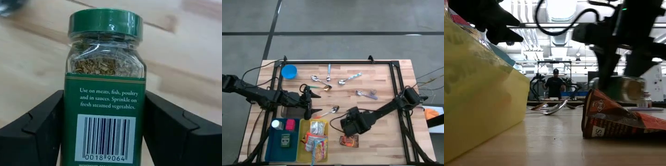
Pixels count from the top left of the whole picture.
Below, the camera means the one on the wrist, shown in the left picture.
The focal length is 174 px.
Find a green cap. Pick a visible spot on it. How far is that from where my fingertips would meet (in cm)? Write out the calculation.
Where the fingertips would meet: pixel (103, 99), depth ≈ 10.9 cm
Green cap: pixel (104, 23), depth ≈ 8.4 cm
Ahead = object depth - fingertip depth = 8.4 - 10.9 = -2.5 cm
Right of the fingertips ≈ -0.2 cm
Down from the fingertips ≈ -4.1 cm
Distance = sqrt(ahead^2 + right^2 + down^2) = sqrt((-2.5)^2 + (-0.2)^2 + (-4.1)^2) = 4.8 cm
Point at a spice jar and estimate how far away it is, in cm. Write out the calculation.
Position in the image: (104, 88)
Edges: (64, 85), (145, 90)
Size in the image = sqrt((145 - 64)^2 + (90 - 85)^2) = 81 px
Real size ≈ 4.0 cm
Distance = focal length * real size / size in the image = 174 * 4.0 / 81 = 8.6 cm
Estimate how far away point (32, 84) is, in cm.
16.5
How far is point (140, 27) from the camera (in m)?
0.092
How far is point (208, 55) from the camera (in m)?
0.156
